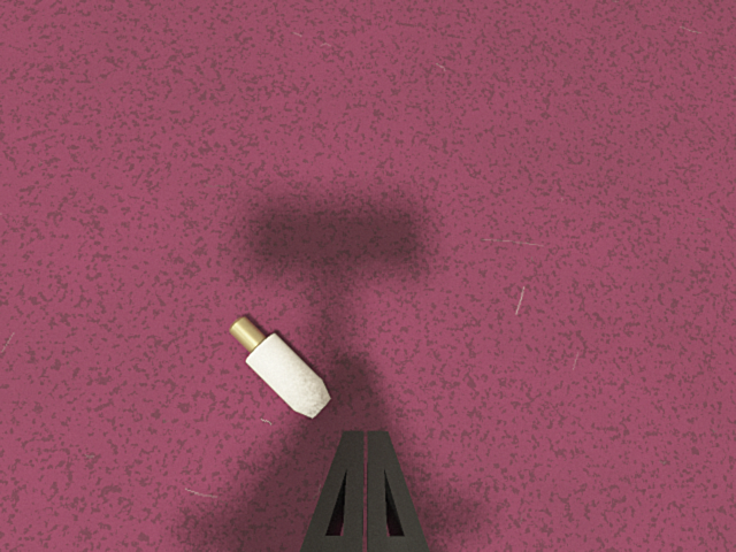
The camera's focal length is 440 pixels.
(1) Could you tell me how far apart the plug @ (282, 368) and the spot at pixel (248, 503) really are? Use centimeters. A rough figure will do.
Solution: approx. 5 cm
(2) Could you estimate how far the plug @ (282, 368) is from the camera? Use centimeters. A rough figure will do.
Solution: approx. 16 cm
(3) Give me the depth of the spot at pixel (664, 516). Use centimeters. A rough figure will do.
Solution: approx. 18 cm
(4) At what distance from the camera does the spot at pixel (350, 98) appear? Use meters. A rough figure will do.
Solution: approx. 0.20 m
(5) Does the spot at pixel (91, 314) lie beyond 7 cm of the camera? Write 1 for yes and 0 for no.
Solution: 1
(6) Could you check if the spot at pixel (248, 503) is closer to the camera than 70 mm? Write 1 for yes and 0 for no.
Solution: 0
